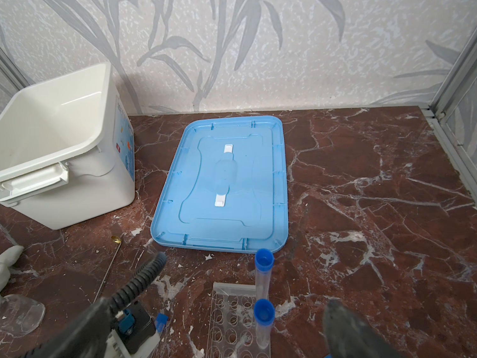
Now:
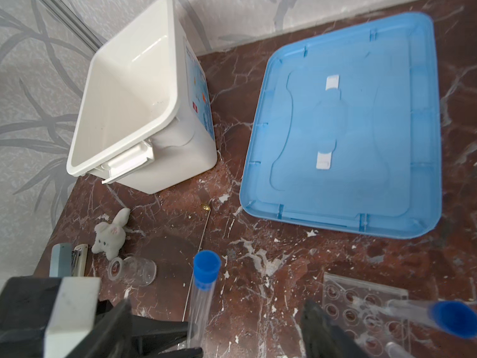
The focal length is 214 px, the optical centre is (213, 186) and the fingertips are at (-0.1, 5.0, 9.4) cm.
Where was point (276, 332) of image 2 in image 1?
[171, 354]
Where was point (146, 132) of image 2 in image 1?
[63, 154]
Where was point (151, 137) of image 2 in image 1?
[68, 161]
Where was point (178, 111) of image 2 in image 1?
[100, 142]
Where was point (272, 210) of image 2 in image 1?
[178, 239]
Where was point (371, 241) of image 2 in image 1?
[250, 259]
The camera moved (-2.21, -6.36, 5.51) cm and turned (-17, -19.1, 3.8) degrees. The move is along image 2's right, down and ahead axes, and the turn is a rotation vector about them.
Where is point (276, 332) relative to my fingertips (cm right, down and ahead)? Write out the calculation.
Match in image 1: (171, 354)
Lens distortion: small
Corrected for the turn = (171, 354) rotated by (17, 19.1, -3.8) degrees = (252, 268)
Shift in y = 268 - 332 = -64 px
Pixels from centre = 268 - 186 = 82 px
Depth = (focal length · move down - pixels from centre · move ahead) / shift = (214 · (-6.36) - 82 · 5.51) / (-64) = (-1361.04 - 451.82) / (-64) = -1812.86 / (-64) = 28.3 cm
Right of the camera ≈ 8.3 cm
Down from the camera ≈ 18.0 cm
From the fingertips = (right, down, depth) - fingertips = (8.3, 18.0, 28.3) - (-0.1, 5.0, 9.4) = (8.4, 13.0, 18.9) cm
Between the fingers? no
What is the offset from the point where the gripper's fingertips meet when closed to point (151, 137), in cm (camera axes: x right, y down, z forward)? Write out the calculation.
Match in image 1: (68, 161)
Lens distortion: small
Corrected for the turn = (68, 161) rotated by (17, 19.1, -3.8) degrees = (147, 108)
Shift in y = 108 - 137 = -29 px
Pixels from centre = 108 - 186 = -78 px
Depth = (focal length · move down - pixels from centre · move ahead) / shift = (214 · (-6.36) - (-78) · 5.51) / (-29) = (-1361.04 - (-429.78)) / (-29) = -931.26 / (-29) = 32.1 cm
Right of the camera ≈ -9.4 cm
Down from the camera ≈ -6.8 cm
From the fingertips = (right, down, depth) - fingertips = (-9.4, -6.8, 32.1) - (-0.1, 5.0, 9.4) = (-9.3, -11.8, 22.7) cm
Between the fingers? no
